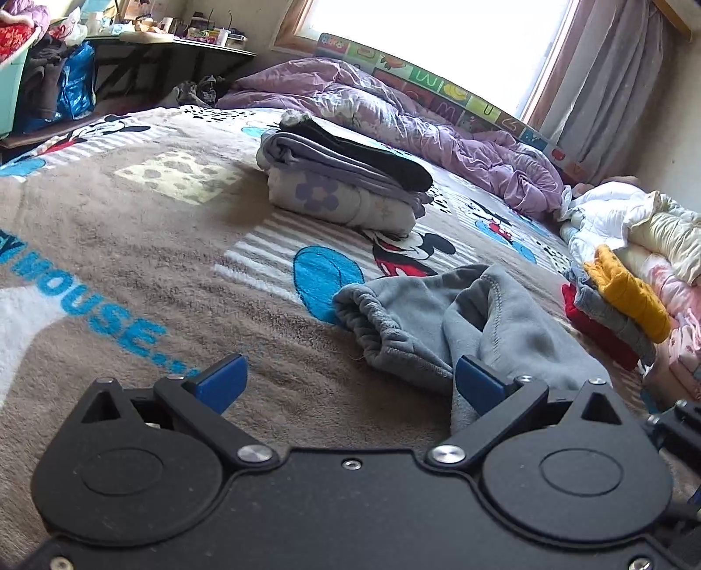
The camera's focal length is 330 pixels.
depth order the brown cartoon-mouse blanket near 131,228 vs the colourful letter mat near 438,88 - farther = the colourful letter mat
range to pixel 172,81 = 59.0 inches
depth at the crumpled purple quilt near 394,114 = 51.6 inches
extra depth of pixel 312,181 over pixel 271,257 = 3.1 inches
